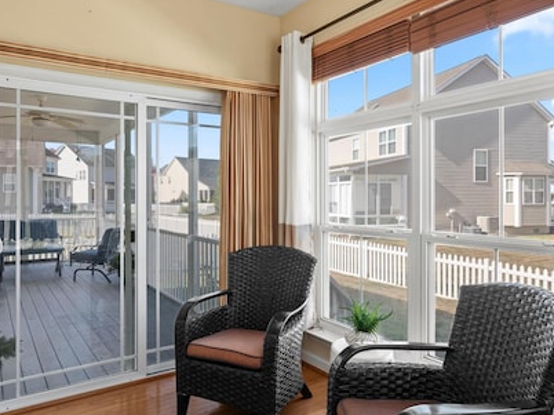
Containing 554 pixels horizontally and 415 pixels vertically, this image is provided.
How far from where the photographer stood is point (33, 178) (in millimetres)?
2720

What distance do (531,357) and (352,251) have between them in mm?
1688

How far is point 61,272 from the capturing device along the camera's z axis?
287 cm

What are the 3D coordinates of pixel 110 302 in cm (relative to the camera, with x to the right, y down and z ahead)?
(-119, 67, 307)

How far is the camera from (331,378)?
1.91 meters

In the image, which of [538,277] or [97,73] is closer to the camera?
[538,277]

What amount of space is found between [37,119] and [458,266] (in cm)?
275

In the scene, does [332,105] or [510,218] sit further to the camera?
[332,105]

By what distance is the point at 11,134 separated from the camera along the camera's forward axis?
264cm

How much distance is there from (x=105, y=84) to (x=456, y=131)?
7.52 feet

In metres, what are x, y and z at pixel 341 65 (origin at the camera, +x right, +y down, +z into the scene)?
(0.46, -1.04, 3.13)

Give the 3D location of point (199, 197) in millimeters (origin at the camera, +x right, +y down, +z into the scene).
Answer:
(-624, -81, 3420)

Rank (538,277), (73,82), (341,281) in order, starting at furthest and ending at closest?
1. (341,281)
2. (73,82)
3. (538,277)

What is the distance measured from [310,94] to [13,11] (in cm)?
210

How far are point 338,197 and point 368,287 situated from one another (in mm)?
708

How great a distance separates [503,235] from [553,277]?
291 millimetres

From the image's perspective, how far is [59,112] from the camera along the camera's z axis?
2801 millimetres

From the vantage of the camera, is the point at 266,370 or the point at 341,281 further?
the point at 341,281

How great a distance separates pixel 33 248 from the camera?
2755mm

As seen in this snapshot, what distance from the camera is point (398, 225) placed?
2897mm

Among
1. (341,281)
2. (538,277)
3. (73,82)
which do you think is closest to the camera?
(538,277)

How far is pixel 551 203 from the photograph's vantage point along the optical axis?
2142mm

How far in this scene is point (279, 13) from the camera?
363cm
